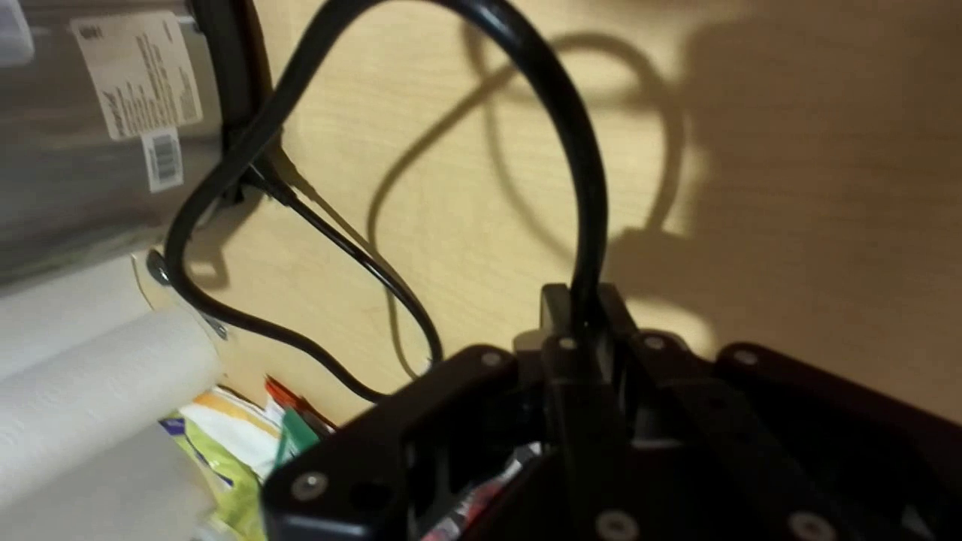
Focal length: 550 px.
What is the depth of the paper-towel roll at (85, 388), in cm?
54.5
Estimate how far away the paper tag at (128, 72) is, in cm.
29.2
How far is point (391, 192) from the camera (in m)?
0.351
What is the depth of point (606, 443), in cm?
8.8
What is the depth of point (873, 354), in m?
0.222
